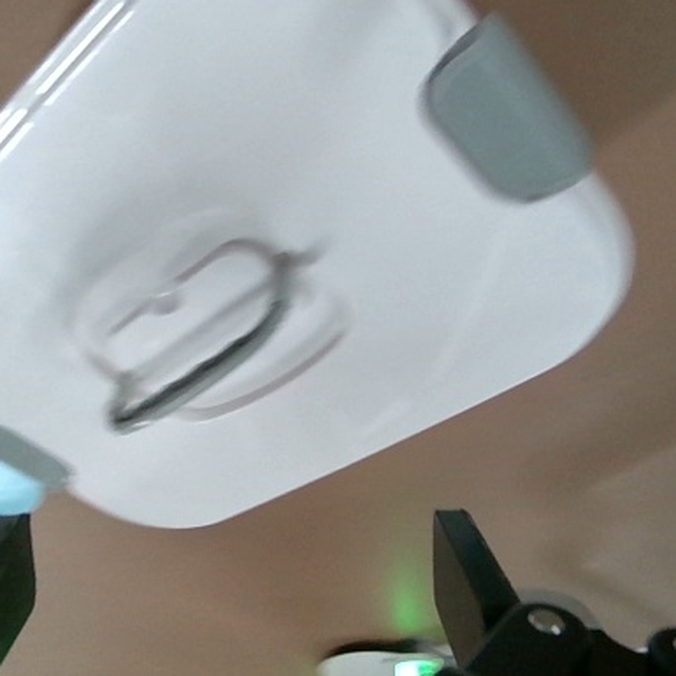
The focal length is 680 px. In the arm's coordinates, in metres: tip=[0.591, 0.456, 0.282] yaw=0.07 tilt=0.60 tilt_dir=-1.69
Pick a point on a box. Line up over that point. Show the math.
Box: pixel (237, 185)
Spot straight below the gripper: (287, 218)
Gap right in the image ≈ -0.018 m
Gap up in the image ≈ 0.014 m
Image right, in the arm's axes = (cos(yaw), sin(yaw)) = (cos(0.07), sin(0.07)) = (0.998, 0.070)
Image up, in the arm's axes = (-sin(yaw), cos(yaw)) = (-0.070, 0.998)
Move = gap right × image right + gap up × image up = -0.018 × (0.998, 0.070) + 0.014 × (-0.070, 0.998) = (-0.019, 0.013) m
Goal = tip + move = (0.591, 0.456) + (-0.019, 0.013) = (0.572, 0.469) m
Length of the move = √((-0.019)² + 0.013²) = 0.023 m
Lined up to begin with (within 0.02 m)? 0.023 ≥ 0.02, so no
